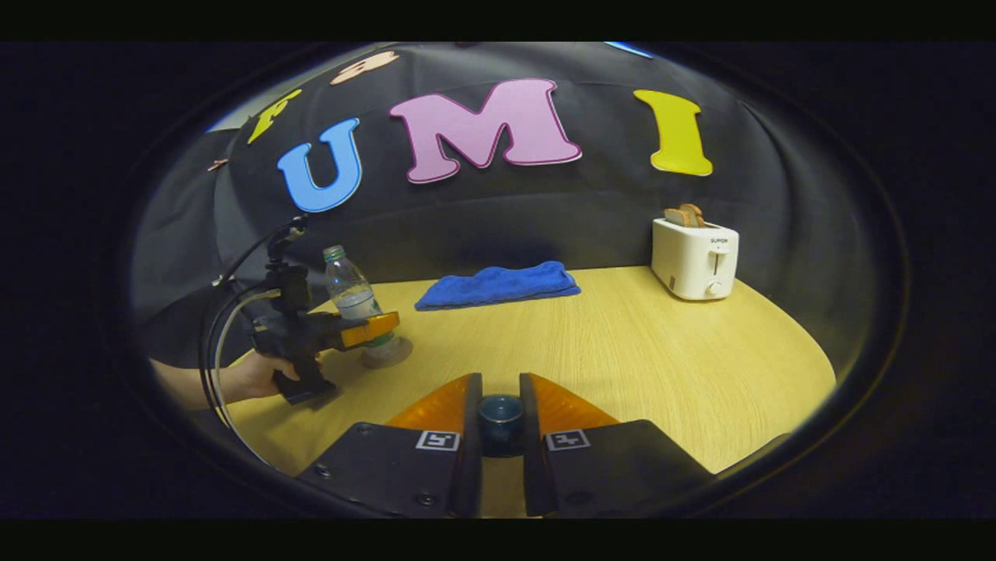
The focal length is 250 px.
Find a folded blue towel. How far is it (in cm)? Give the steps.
Pixel: (498, 284)
Edge pixels: (424, 293), (571, 276)
Size in the image = √((571 - 424)² + (293 - 276)²) = 148 px
Physical size ≈ 33.9 cm
Distance = focal length · physical size / size in the image = 250 · 33.9 / 148 = 57.3 cm
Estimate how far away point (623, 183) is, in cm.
44.8
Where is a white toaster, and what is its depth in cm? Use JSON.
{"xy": [695, 257], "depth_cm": 31.8}
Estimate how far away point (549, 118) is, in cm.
39.2
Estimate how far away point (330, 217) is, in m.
0.563
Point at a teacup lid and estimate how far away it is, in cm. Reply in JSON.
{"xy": [500, 411], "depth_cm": 10.4}
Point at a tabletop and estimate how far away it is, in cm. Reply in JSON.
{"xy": [622, 351], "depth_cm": 30.1}
